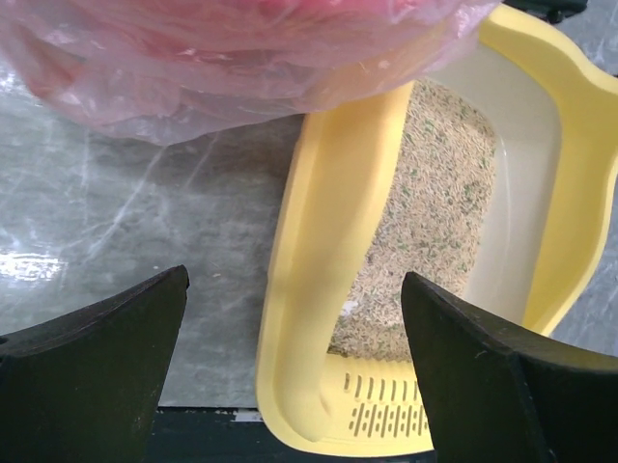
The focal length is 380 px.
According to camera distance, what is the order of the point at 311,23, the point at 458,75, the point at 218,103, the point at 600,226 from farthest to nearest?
the point at 458,75 > the point at 600,226 > the point at 218,103 > the point at 311,23

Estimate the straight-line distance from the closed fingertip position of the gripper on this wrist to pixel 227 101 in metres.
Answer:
0.08

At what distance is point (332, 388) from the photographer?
28.0cm

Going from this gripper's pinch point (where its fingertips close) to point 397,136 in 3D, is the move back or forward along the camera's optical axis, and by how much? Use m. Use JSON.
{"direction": "forward", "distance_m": 0.065}

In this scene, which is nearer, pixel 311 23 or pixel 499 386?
pixel 499 386

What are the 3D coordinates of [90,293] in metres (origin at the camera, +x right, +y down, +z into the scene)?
(-0.165, 0.046, 0.285)

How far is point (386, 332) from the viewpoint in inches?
15.70

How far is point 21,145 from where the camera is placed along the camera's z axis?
25.5 centimetres

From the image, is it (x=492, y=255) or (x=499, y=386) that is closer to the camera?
(x=499, y=386)

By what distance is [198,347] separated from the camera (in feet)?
1.07

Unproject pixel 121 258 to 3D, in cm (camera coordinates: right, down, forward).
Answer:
(-14.4, 1.9, 29.1)

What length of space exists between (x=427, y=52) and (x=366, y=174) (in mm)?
74

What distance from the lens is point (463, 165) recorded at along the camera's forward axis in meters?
0.41

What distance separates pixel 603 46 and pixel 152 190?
61.8 cm

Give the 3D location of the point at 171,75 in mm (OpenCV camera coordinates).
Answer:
(-54, -63, 149)

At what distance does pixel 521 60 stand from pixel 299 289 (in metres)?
0.27

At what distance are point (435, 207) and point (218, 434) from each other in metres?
0.31

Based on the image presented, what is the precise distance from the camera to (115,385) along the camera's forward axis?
9.5 centimetres

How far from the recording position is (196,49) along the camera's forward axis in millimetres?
144

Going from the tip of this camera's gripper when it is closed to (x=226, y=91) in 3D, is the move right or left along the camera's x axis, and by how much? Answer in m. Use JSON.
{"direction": "left", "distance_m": 0.028}

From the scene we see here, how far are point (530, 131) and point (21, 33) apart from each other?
42.5 cm

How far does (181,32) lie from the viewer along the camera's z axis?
126mm

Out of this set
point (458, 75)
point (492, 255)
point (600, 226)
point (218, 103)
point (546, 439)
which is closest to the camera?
point (546, 439)

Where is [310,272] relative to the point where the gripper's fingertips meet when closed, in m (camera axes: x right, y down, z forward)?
(0.008, 0.007, 0.095)

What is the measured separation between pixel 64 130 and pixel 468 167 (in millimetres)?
384

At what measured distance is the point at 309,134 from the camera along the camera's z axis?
0.837 feet

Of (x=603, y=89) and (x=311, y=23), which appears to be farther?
(x=603, y=89)
